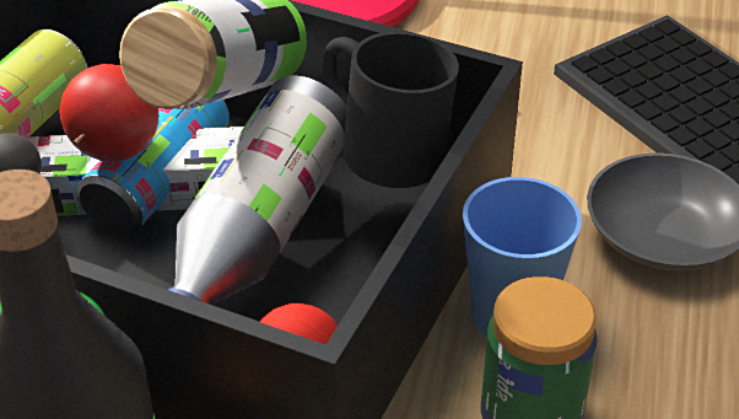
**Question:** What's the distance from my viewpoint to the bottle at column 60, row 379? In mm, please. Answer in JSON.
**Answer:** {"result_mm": 546}

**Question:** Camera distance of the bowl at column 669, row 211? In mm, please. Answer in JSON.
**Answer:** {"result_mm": 934}

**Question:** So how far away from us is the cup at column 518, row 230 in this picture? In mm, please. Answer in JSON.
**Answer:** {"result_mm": 848}

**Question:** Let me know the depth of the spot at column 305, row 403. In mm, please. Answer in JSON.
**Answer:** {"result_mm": 711}

